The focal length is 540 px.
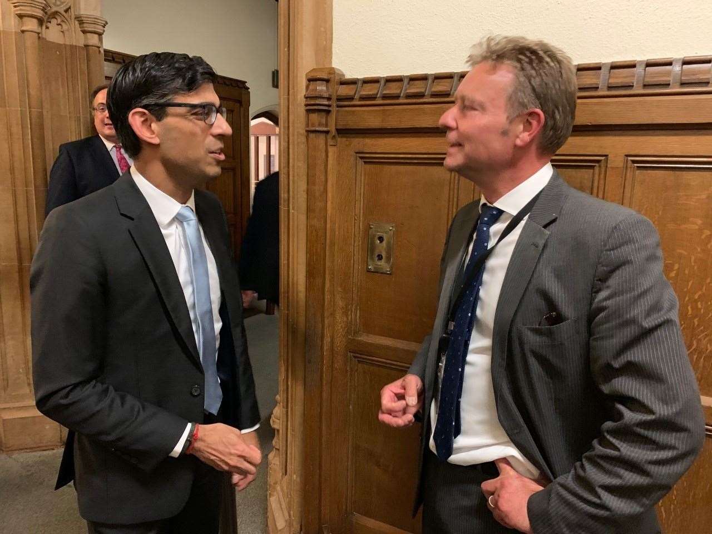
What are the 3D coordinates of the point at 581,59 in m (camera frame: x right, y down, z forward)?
(0.59, -0.54, 1.41)

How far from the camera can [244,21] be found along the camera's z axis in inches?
241

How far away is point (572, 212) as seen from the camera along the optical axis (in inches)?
42.8

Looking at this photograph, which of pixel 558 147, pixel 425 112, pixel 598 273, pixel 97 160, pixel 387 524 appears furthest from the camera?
pixel 97 160

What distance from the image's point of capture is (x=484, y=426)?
3.97 ft

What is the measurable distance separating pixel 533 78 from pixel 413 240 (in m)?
0.68

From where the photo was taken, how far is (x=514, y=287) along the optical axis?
1.10 m

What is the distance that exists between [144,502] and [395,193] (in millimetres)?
1102

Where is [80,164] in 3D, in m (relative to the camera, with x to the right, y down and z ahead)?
(-1.40, -0.52, 2.74)

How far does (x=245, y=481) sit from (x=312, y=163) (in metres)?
1.01

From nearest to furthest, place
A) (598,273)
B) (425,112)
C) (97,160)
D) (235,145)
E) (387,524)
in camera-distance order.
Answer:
(598,273) < (425,112) < (387,524) < (97,160) < (235,145)

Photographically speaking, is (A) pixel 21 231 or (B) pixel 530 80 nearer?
(B) pixel 530 80

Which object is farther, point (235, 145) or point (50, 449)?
point (235, 145)

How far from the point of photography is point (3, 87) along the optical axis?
272 centimetres

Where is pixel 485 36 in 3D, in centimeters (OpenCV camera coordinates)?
(36, -64, 151)

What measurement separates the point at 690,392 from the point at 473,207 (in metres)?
0.68

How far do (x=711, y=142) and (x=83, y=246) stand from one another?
144 cm

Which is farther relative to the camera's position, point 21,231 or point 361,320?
point 21,231

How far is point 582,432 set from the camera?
3.58 ft

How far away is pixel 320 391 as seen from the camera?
6.44 ft

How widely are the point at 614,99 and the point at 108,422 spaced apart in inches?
55.6

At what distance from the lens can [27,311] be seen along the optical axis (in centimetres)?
295

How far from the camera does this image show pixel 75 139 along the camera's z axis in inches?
117
